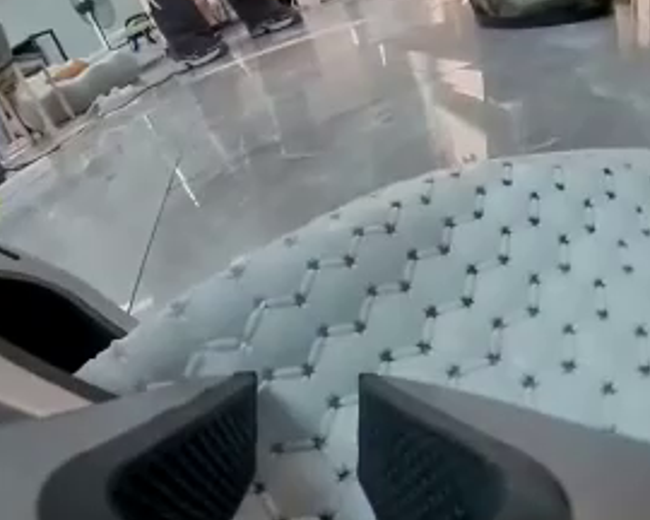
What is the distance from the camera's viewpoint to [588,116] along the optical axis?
184 mm

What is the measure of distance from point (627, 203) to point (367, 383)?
0.416ft

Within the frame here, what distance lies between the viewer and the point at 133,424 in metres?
0.07

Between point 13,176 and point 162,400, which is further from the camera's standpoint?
point 13,176

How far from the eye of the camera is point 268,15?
3.431 feet

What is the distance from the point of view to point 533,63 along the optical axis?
0.856ft

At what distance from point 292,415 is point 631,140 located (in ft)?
0.69

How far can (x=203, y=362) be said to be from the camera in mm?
115

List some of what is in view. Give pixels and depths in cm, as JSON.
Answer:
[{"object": "mat", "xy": [634, 299], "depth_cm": 10.1}]

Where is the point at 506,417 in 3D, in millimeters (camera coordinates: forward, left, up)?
(81, -43, -39)

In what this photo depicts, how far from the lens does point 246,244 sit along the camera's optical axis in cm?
20.9

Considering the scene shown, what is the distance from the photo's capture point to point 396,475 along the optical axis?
96mm

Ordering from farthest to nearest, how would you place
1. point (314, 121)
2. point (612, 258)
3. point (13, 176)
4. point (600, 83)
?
point (13, 176) > point (314, 121) > point (600, 83) > point (612, 258)

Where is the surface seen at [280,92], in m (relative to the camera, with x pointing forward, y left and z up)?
(0.437, 0.058, 0.216)

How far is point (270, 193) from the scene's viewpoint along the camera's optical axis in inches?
9.62

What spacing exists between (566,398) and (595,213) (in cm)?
7.2

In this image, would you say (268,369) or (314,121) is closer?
(268,369)

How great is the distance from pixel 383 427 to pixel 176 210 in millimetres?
239
